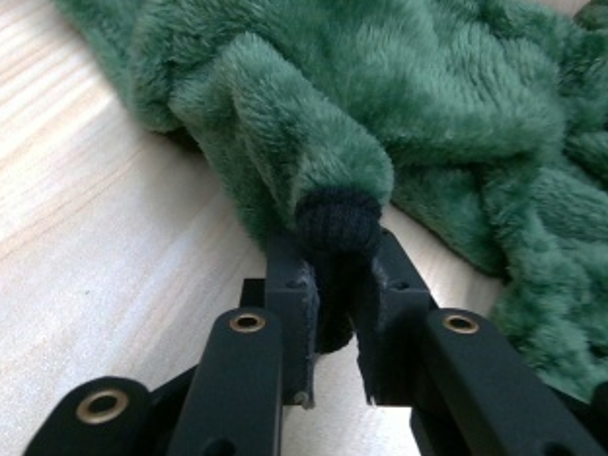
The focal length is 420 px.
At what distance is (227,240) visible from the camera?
12.8 centimetres

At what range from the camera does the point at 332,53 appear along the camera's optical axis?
0.120m

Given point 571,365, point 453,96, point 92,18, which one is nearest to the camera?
point 571,365

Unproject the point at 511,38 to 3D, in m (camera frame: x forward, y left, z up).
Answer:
(0.139, -0.067, 0.062)

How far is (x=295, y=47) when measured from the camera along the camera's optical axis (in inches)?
4.59

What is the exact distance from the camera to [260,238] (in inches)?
4.89

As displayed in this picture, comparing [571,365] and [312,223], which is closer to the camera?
[312,223]

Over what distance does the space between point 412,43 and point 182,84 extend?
68 millimetres

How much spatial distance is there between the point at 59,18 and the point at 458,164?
15.8cm

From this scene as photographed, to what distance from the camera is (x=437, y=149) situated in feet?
0.405

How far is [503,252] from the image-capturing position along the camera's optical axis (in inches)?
5.10

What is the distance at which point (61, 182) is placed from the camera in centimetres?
12.6

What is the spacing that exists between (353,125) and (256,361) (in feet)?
0.168

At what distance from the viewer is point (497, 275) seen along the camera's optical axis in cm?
13.8

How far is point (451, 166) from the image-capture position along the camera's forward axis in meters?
0.132

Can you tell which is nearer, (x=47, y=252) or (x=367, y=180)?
(x=367, y=180)

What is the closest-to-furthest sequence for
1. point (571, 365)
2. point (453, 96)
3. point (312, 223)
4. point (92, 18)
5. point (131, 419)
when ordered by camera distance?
1. point (131, 419)
2. point (312, 223)
3. point (571, 365)
4. point (453, 96)
5. point (92, 18)

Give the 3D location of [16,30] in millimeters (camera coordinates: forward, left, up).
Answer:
(153, 107, 74)

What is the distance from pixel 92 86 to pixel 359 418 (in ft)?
0.455

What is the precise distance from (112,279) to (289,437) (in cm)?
6.3

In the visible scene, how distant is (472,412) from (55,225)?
11.6 centimetres

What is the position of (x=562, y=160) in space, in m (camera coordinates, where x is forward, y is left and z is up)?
(0.143, -0.086, 0.022)
